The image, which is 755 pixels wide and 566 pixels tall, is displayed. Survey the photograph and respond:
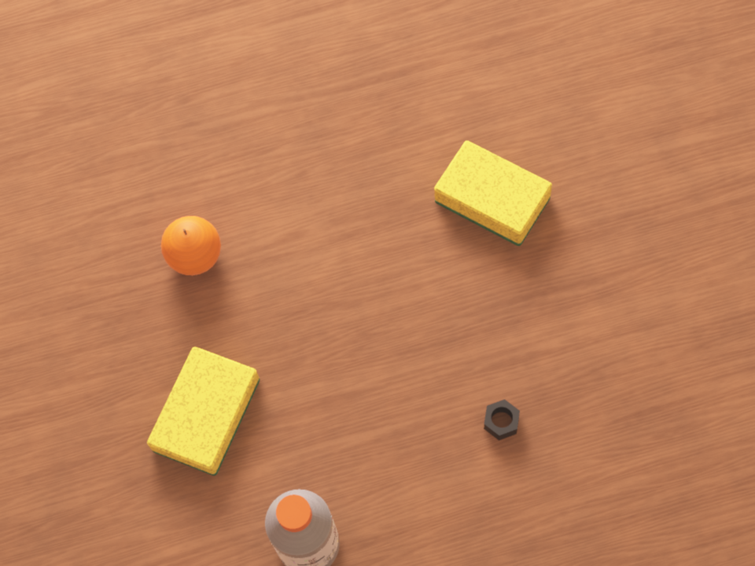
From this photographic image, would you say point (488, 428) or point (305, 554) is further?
point (488, 428)

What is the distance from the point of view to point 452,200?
1.420 meters

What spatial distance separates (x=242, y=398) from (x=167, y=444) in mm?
84

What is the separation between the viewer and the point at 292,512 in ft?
3.941

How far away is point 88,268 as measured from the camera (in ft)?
4.738

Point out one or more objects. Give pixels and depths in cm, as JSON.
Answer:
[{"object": "bottle", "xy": [302, 529], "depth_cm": 120.6}, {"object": "nut", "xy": [504, 409], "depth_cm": 134.7}]

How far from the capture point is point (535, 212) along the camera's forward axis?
1.411 m

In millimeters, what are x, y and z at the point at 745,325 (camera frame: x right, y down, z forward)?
(364, 42, 1378)

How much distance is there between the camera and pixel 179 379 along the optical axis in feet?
4.465

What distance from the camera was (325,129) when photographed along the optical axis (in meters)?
1.493

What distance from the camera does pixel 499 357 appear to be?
138.0 cm

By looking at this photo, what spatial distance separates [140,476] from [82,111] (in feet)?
1.381

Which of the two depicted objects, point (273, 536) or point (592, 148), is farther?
point (592, 148)

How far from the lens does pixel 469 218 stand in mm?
1436

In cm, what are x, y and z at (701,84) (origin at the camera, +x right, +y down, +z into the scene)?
(34.6, -21.2, 148.8)

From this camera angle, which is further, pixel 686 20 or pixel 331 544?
pixel 686 20

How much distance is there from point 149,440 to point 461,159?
42.4 centimetres

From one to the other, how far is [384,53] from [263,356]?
37.2 cm
